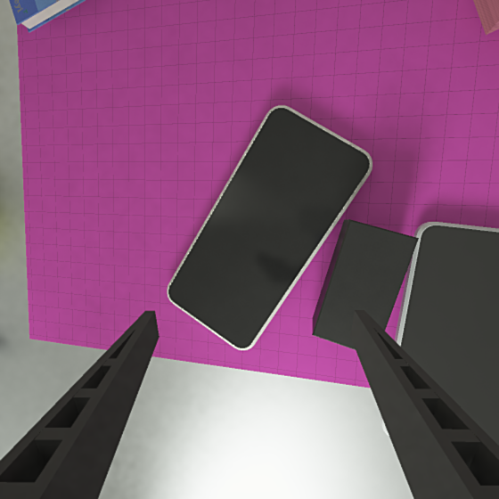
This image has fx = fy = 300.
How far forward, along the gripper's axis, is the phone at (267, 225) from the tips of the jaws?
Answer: About 10.1 cm
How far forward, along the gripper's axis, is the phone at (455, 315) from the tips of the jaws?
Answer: About 6.3 cm
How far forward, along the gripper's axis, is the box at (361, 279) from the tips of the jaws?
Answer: About 5.8 cm
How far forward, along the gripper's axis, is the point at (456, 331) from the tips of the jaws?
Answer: About 6.0 cm
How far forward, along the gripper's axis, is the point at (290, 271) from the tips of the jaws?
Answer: About 8.9 cm
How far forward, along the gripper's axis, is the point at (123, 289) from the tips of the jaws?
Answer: About 11.5 cm
